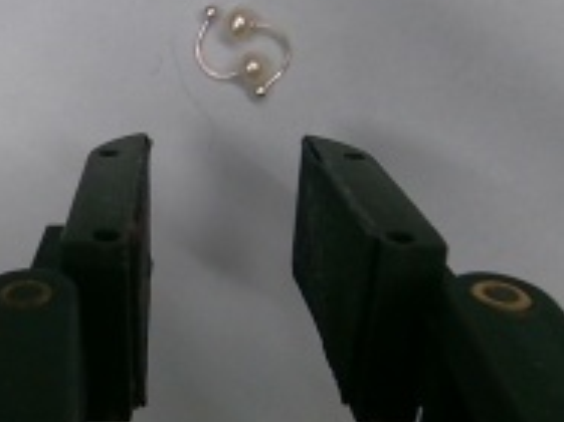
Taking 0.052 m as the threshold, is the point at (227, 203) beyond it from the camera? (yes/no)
yes
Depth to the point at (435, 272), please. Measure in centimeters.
about 7.6 cm
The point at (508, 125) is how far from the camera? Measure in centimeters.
about 12.9 cm
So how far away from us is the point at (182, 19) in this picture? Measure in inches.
about 4.7 in
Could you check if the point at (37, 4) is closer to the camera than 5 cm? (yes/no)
no
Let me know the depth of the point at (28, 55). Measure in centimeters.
about 11.6 cm
